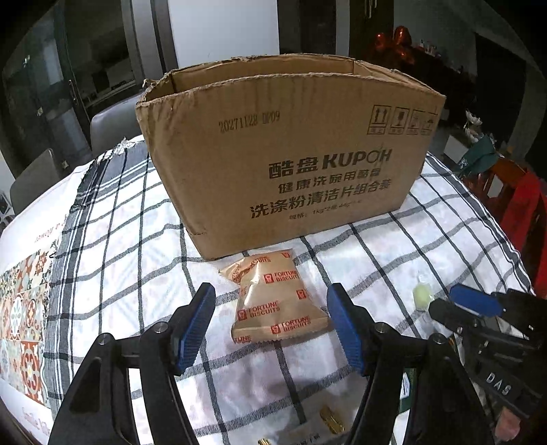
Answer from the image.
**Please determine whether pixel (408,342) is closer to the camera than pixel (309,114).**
Yes

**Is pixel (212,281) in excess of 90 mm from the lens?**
Yes

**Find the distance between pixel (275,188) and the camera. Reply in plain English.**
Looks like 143 mm.

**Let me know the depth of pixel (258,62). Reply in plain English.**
Its depth is about 175 mm.

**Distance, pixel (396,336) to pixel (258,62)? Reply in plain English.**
Looks like 261 mm.

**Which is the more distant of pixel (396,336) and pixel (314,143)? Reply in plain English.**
The farther one is pixel (314,143).

